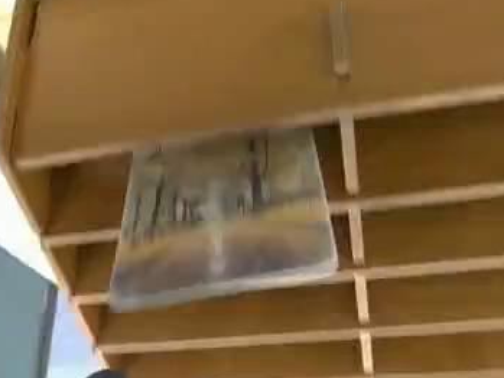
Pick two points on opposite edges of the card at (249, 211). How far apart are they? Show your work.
True span: about 5.3 cm
Edge pixels: (121, 232), (324, 199)
Span in the image = sqrt((324 - 121)^2 + (232 - 199)^2) = 206 px
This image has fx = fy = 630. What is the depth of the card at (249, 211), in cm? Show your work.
Distance from the camera = focal length * true span / span in the image = 630 * 5.3 / 206 = 16.2 cm
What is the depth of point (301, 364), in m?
0.234
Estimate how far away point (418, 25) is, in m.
0.152
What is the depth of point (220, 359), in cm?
24.3
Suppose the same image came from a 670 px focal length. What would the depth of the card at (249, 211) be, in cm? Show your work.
Distance from the camera = focal length * true span / span in the image = 670 * 5.3 / 206 = 17.2 cm
